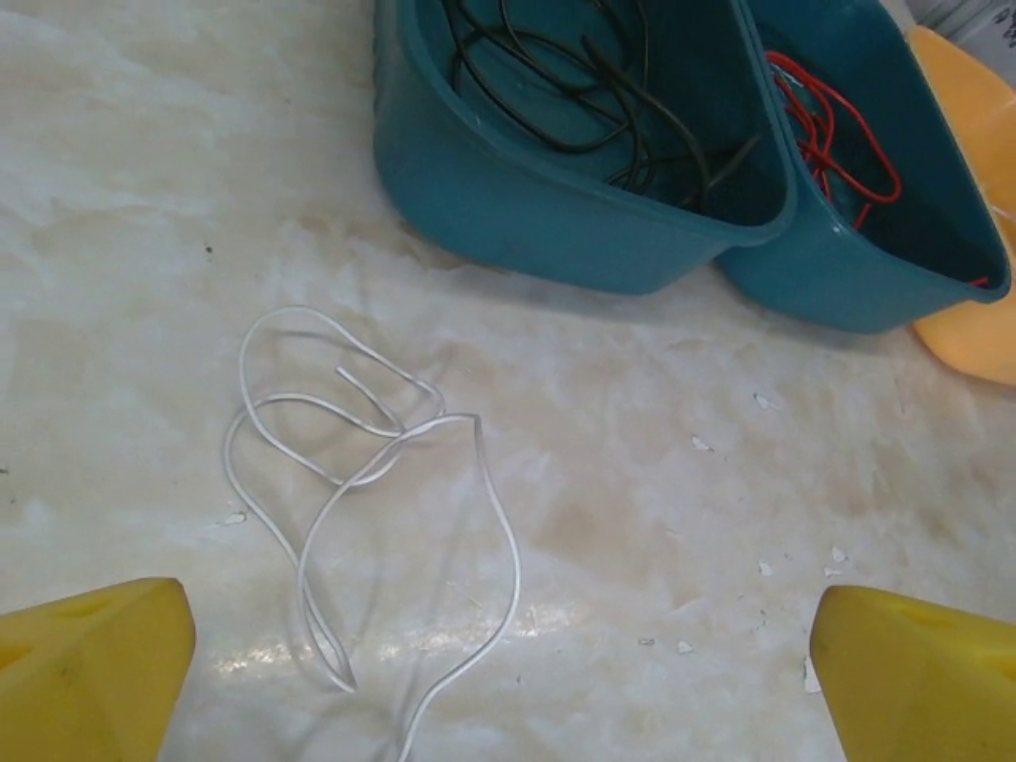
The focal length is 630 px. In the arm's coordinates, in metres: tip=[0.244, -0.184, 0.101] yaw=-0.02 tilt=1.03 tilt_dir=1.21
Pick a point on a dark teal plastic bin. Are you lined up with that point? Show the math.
Dark teal plastic bin: pixel (926, 245)
Spot straight below the gripper: (336, 654)
Gap right in the image ≈ 0.296 m
Gap up in the image ≈ 0.225 m
Image right, in the arm's axes = (cos(yaw), sin(yaw)) = (cos(-0.02), sin(-0.02)) = (1.000, -0.020)
Image up, in the arm's axes = (-sin(yaw), cos(yaw)) = (0.020, 1.000)
Move = gap right · image right + gap up · image up = 0.296 · (1.000, -0.020) + 0.225 · (0.020, 1.000) = (0.300, 0.219) m
Target = tip + move = (0.244, -0.184) + (0.300, 0.219) = (0.544, 0.035) m
Distance to move = √(0.300² + 0.219²) = 0.371 m
Lined up (within 0.02 m)? 0.371 ≥ 0.02, so no
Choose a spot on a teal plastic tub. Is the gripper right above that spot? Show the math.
Teal plastic tub: pixel (505, 202)
Spot straight below the gripper: (336, 654)
Gap right in the image ≈ 0.022 m
Gap up in the image ≈ 0.127 m
Image right, in the arm's axes = (cos(yaw), sin(yaw)) = (cos(-0.02), sin(-0.02)) = (1.000, -0.020)
Image up, in the arm's axes = (-sin(yaw), cos(yaw)) = (0.020, 1.000)
Move = gap right · image right + gap up · image up = 0.022 · (1.000, -0.020) + 0.127 · (0.020, 1.000) = (0.025, 0.127) m
Target = tip + move = (0.244, -0.184) + (0.025, 0.127) = (0.269, -0.057) m
Distance to move = √(0.025² + 0.127²) = 0.129 m
Lined up (within 0.02 m)? 0.129 ≥ 0.02, so no
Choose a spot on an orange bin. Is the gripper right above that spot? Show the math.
Orange bin: pixel (972, 337)
Spot straight below the gripper: (336, 654)
Gap right in the image ≈ 0.330 m
Gap up in the image ≈ 0.178 m
Image right, in the arm's axes = (cos(yaw), sin(yaw)) = (cos(-0.02), sin(-0.02)) = (1.000, -0.020)
Image up, in the arm's axes = (-sin(yaw), cos(yaw)) = (0.020, 1.000)
Move = gap right · image right + gap up · image up = 0.330 · (1.000, -0.020) + 0.178 · (0.020, 1.000) = (0.334, 0.171) m
Target = tip + move = (0.244, -0.184) + (0.334, 0.171) = (0.578, -0.013) m
Distance to move = √(0.334² + 0.171²) = 0.375 m
Lined up (within 0.02 m)? 0.375 ≥ 0.02, so no
